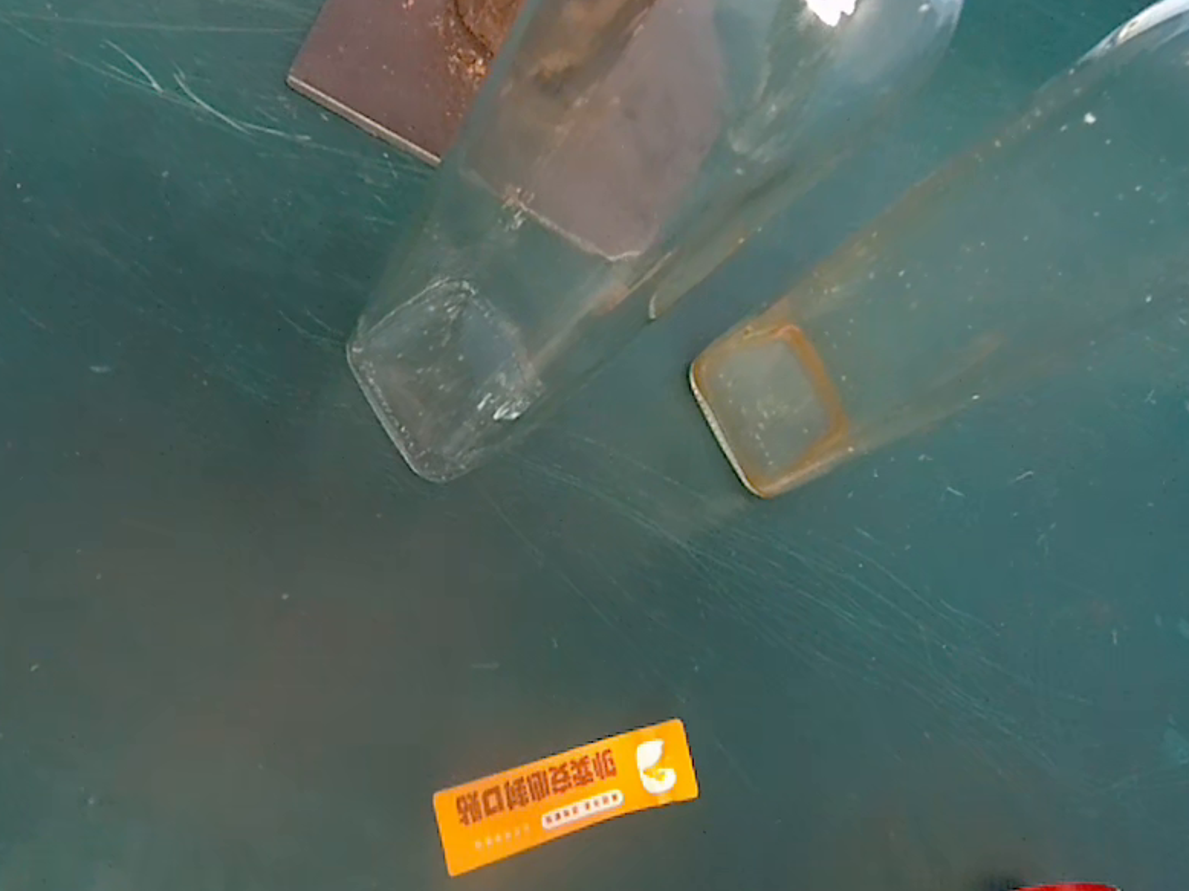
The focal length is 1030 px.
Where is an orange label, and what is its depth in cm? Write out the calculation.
Pixel: (531, 804)
Edge pixels: (440, 836), (689, 757)
Size in pixels = √((689 - 440)² + (836 - 757)²) = 261 px
Actual size ≈ 7.7 cm
Depth = focal length × actual size / size in pixels = 1030 × 7.7 / 261 = 30.4 cm
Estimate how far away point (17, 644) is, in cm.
25.5
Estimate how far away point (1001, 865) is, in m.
0.340
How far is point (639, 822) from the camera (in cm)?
30.0
